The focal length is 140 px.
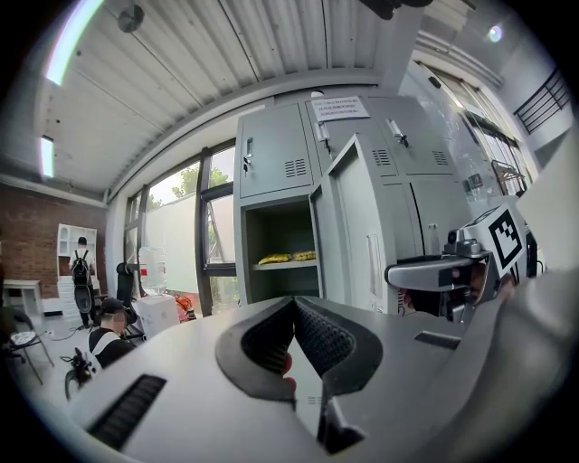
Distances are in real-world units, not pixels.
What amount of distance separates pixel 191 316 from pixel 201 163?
71.85 inches

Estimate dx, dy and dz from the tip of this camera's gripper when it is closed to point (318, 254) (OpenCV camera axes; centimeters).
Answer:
(7.2, 1.3, 27.8)

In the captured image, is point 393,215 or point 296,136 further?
point 296,136

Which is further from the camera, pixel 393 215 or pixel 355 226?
pixel 393 215

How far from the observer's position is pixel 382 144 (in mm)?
381

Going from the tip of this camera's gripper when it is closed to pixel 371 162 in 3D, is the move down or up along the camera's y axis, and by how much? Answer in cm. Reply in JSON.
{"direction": "up", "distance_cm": 15.1}

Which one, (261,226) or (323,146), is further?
(261,226)

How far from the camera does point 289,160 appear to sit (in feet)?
1.443

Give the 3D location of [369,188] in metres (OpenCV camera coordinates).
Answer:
(0.108, -0.060, 0.169)

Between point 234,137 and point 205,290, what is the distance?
5.934ft

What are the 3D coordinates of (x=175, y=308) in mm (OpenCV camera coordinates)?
(-1081, 721, 947)

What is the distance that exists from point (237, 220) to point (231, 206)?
43.00 inches

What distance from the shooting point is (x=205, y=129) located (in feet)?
3.917

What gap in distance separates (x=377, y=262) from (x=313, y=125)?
524mm

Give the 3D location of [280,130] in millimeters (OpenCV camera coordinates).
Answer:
(-40, -395, 463)

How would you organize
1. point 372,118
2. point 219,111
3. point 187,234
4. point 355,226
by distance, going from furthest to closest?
1. point 187,234
2. point 219,111
3. point 372,118
4. point 355,226

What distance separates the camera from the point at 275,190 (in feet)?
1.434

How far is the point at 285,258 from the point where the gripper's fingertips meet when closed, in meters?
0.377

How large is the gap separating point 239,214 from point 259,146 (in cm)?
27.6

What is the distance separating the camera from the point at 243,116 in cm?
51.4

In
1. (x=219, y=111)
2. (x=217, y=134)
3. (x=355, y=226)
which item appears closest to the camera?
(x=355, y=226)

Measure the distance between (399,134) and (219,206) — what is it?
1.633 m

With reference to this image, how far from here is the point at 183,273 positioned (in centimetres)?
145.1

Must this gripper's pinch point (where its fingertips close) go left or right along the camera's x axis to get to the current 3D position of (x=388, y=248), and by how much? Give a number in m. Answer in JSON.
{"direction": "right", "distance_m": 0.113}

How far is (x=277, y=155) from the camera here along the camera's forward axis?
17.80 inches

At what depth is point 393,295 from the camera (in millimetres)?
138

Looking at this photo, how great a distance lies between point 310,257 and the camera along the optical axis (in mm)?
454
